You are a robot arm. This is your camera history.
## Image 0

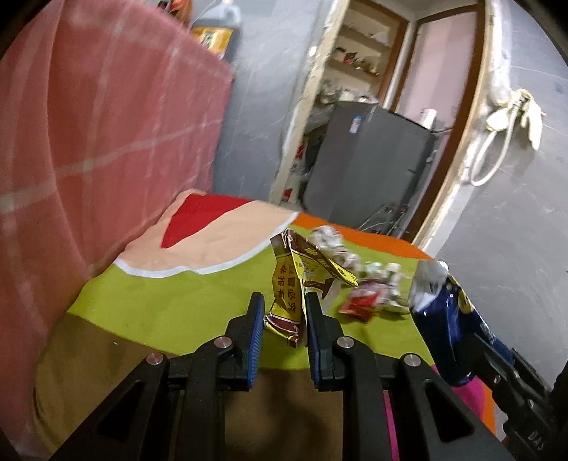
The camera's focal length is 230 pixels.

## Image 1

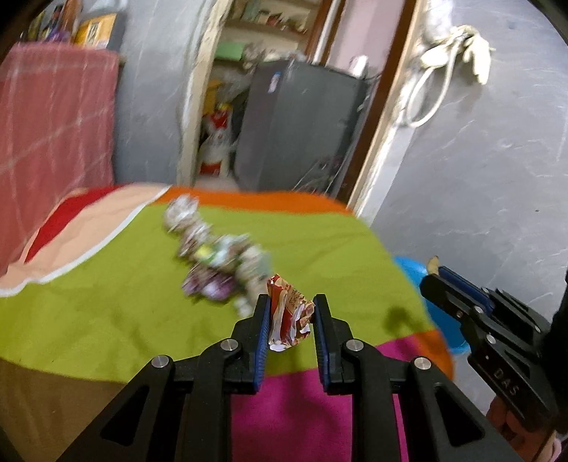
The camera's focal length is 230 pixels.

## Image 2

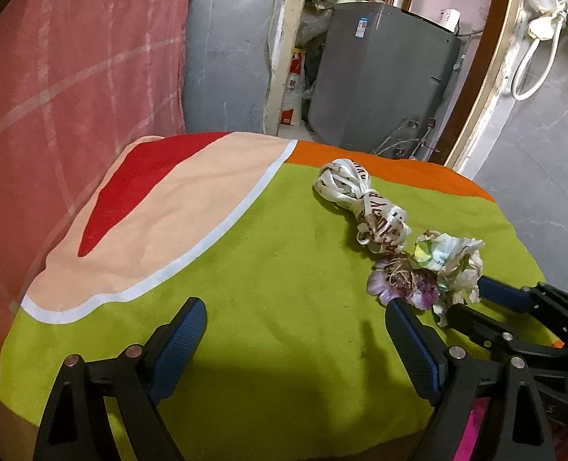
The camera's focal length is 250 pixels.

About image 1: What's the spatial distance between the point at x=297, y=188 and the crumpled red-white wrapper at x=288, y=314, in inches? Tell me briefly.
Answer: roughly 45.6 inches
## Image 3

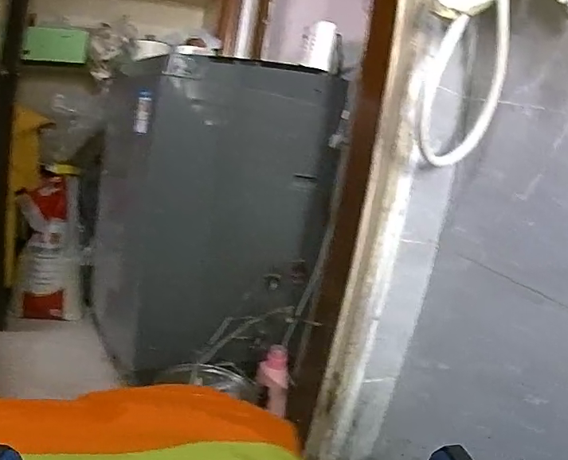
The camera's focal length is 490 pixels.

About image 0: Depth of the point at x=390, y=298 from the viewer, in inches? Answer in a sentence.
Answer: It's about 8.7 inches away.
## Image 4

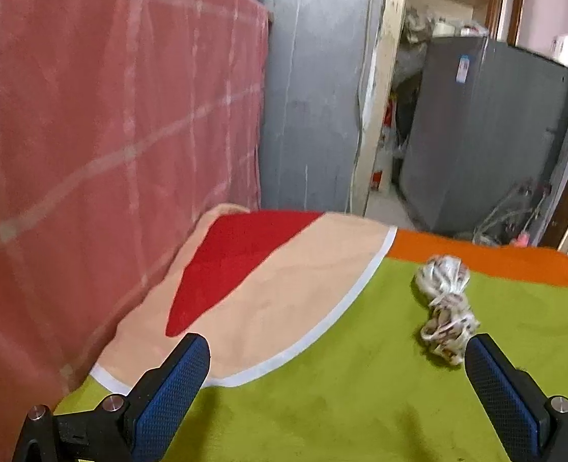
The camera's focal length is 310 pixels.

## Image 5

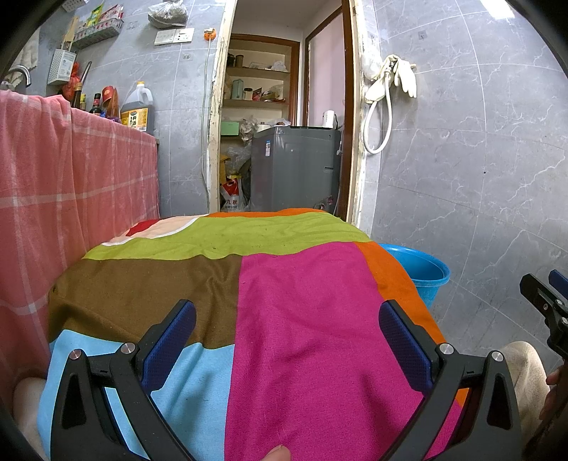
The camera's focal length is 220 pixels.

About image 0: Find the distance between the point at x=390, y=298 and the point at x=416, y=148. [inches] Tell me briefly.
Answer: roughly 46.0 inches
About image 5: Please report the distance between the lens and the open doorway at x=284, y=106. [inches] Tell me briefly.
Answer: Close to 78.5 inches.
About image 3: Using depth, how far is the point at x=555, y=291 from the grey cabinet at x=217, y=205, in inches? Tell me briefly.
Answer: Straight line: 29.6 inches.
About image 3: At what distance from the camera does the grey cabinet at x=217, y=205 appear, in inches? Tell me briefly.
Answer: Looks like 44.7 inches.
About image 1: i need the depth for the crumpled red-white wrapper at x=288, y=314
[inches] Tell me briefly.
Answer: 4.1 inches from the camera.
